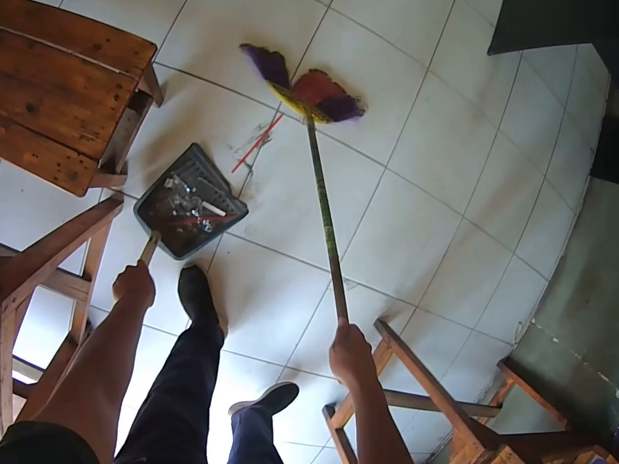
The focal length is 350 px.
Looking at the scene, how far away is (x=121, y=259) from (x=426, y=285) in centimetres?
112.7

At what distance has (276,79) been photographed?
95.1 centimetres

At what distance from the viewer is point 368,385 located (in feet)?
1.483

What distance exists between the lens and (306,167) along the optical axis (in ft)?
3.521

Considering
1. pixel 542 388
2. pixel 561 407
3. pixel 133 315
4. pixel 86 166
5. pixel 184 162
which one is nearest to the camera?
pixel 133 315

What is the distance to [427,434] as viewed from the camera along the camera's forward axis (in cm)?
168.7

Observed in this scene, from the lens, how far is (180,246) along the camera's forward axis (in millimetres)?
994

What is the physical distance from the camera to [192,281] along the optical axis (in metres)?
0.999

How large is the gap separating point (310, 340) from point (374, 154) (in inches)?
28.20

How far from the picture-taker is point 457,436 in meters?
0.731

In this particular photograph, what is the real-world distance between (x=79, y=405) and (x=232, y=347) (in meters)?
0.974

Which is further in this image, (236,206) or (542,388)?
(542,388)

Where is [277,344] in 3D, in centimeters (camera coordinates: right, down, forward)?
(-11.5, 41.5, 123.3)

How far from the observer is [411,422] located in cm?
159.4

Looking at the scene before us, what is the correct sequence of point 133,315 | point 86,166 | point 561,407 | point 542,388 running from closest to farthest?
1. point 133,315
2. point 86,166
3. point 561,407
4. point 542,388

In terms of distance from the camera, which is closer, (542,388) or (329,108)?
(329,108)

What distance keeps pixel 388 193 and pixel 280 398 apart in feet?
2.754

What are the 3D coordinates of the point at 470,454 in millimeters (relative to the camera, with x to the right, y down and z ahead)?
(423, 537, 671)

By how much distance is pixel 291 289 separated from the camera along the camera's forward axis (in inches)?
47.06

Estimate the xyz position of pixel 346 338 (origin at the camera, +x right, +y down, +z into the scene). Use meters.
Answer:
(0.061, 0.167, 0.535)

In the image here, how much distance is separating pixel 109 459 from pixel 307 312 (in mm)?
1023

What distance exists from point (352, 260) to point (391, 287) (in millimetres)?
209

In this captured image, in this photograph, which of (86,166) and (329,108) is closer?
(86,166)
